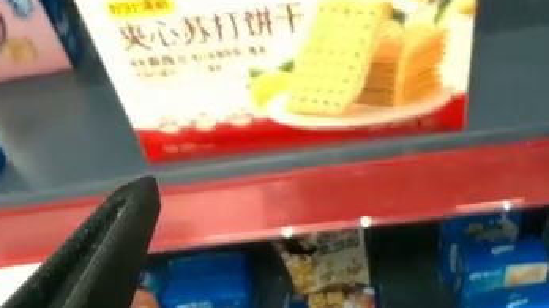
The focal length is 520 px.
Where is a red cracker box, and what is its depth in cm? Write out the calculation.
Position in the image: (283, 41)
Opposite edges: (98, 49), (470, 49)
Span in pixels = 470 - 98 = 372 px
Actual span ≈ 19.4 cm
Depth = focal length × actual span / span in pixels = 520 × 19.4 / 372 = 27.1 cm
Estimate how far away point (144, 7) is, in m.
0.254
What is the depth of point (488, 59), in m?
0.361
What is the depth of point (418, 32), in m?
0.264
